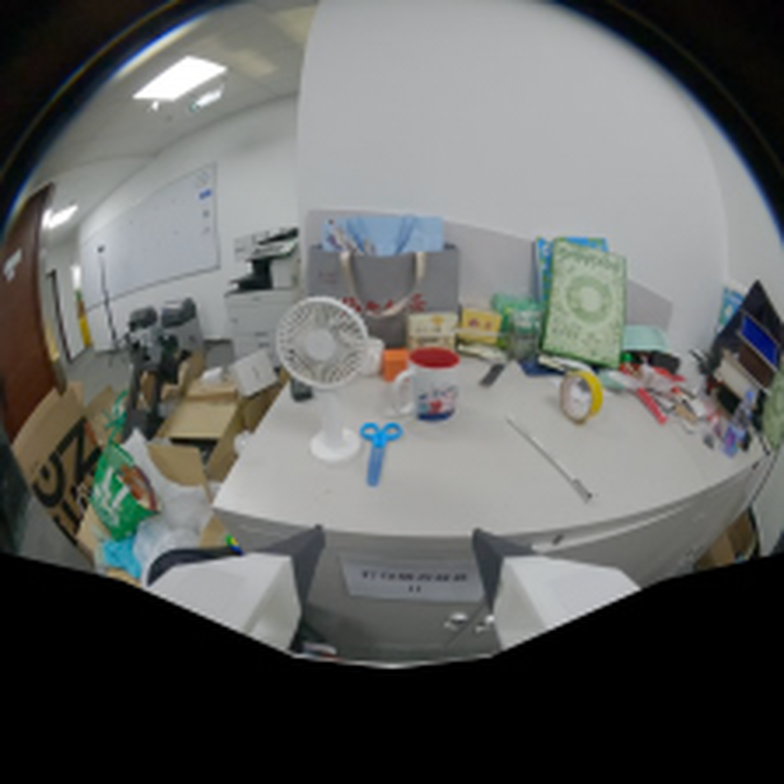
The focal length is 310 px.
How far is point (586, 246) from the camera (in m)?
0.581
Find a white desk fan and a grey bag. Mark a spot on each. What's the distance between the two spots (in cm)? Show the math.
White desk fan: at (323, 341), depth: about 34.4 cm
Grey bag: at (383, 288), depth: about 60.1 cm
Gap in the image plane: about 16.6 cm
Depth gap = 60.1 - 34.4 = 25.7 cm
Straight-line distance = sqrt(gap in the image plane^2 + depth gap^2) = sqrt(16.6^2 + 25.7^2) = 30.6 cm
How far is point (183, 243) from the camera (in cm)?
235.5
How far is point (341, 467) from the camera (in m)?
0.402
